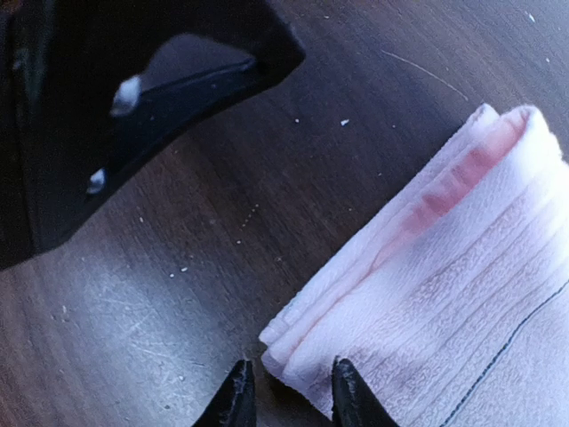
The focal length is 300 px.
Need the left-right offset of the towel located at x=443, y=300 wrt the fingertips. Give it in mm. No need to be exact. Tell me briefly.

56 millimetres right, roughly.

up or down, tool frame, gripper line to the towel located at x=443, y=300, how far
Give it in mm. No need to be exact. Answer in a sentence.

Moving 17 millimetres up aligns it.

How far ahead of your fingertips is the towel located at x=443, y=300, counting only the way the gripper faces (mm)? No need to be exact. Tell me briefly.

About 15 millimetres along the axis.

